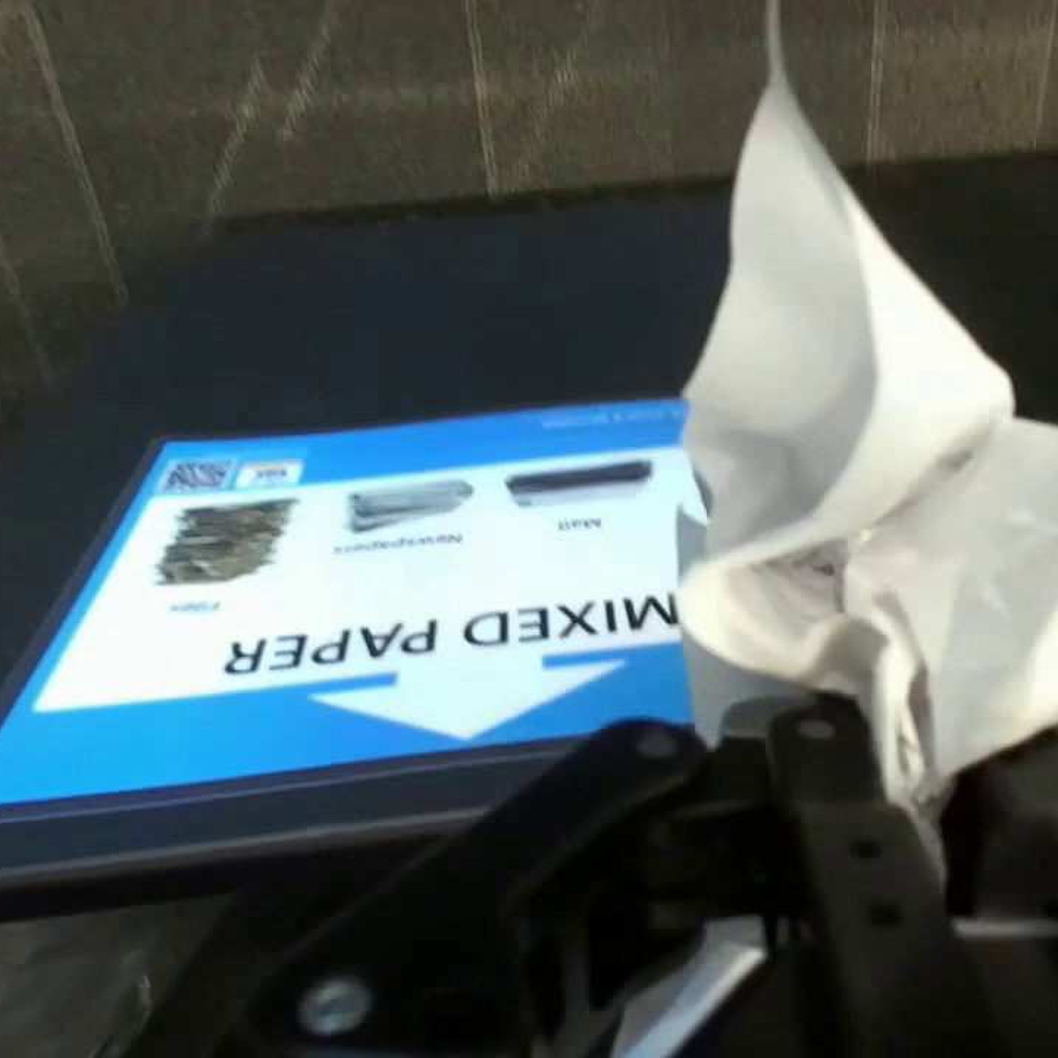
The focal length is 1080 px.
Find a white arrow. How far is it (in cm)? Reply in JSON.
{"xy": [454, 700], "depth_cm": 32.2}
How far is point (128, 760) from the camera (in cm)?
30.6
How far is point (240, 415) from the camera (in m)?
0.503
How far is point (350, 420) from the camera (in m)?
0.492
